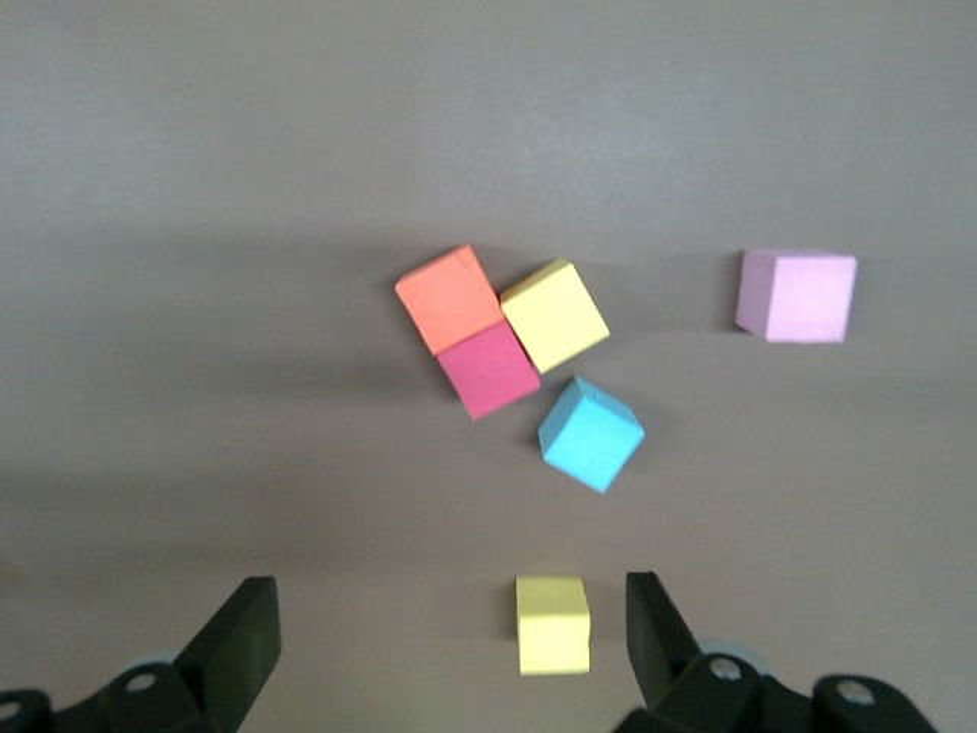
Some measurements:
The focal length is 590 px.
Q: If you rotated this photo by 180 degrees, would the light blue cube at pixel [591, 431] be the lower of the two, compared with the yellow block at pixel [551, 602]?
[a] no
[b] yes
A: [b]
Q: Scrolling through this picture from its lower end, which of the pink block at pixel [490, 370] or the yellow block at pixel [551, 602] do you come across first?
[a] the yellow block
[b] the pink block
A: [a]
Q: Measuring distance in pixels from the image's bottom edge, which of the orange block at pixel [449, 297] or the light blue cube at pixel [591, 431] is farther?
[a] the orange block
[b] the light blue cube
A: [a]
